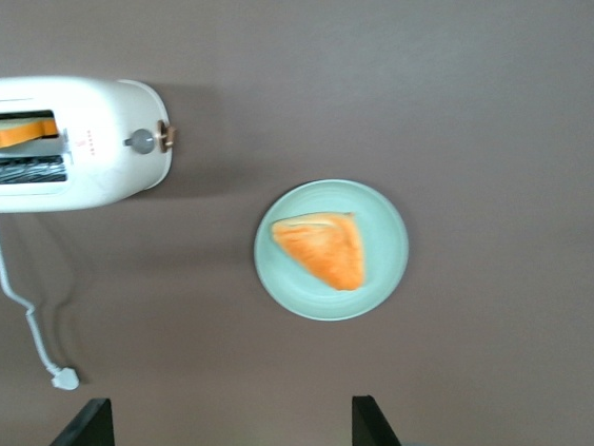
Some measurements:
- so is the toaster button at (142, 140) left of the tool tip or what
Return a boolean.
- true
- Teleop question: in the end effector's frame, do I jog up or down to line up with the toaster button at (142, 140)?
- Up.
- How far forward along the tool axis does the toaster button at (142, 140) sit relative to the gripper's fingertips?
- Approximately 10.3 in.
